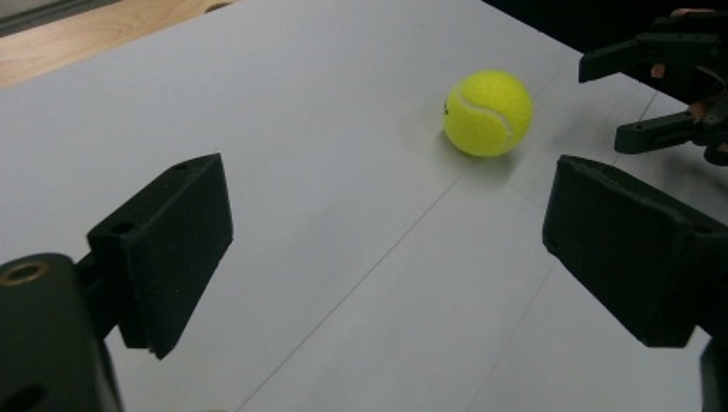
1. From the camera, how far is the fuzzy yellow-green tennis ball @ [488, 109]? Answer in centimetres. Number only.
26
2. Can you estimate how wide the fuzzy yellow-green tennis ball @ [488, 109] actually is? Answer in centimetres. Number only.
6
